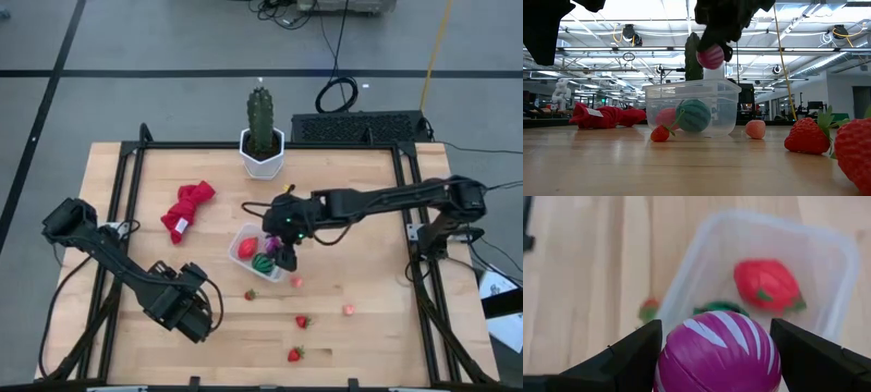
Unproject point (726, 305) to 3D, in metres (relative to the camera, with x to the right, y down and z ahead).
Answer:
(0.027, 0.010, 0.206)

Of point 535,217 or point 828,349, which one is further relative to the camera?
point 535,217

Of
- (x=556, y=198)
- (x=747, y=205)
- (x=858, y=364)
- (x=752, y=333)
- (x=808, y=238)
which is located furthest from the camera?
(x=556, y=198)

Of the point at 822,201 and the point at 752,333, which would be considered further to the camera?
the point at 822,201

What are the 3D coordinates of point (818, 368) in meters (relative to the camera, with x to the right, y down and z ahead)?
(0.038, 0.023, 0.071)

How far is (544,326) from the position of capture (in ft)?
1.03

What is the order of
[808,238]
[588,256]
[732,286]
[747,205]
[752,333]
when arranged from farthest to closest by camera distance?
[588,256]
[747,205]
[732,286]
[808,238]
[752,333]

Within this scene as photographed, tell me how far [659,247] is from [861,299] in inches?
9.31

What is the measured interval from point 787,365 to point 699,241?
13.1 centimetres

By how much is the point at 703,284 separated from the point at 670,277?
45 millimetres

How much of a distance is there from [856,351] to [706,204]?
23.9 cm

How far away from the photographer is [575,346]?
0.29 m

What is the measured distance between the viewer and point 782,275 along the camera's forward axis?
202mm

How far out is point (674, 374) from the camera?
0.254ft

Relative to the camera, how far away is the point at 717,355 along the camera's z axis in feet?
0.25

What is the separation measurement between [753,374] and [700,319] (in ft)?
0.09

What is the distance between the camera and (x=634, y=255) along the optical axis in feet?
1.00

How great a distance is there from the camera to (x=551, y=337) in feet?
1.00

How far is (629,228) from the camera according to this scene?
0.32 meters

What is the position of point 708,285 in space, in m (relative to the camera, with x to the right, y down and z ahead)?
(0.013, -0.010, 0.270)

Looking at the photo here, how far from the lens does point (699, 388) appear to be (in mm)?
74

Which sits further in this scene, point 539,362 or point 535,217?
point 535,217

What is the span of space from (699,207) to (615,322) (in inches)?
7.36
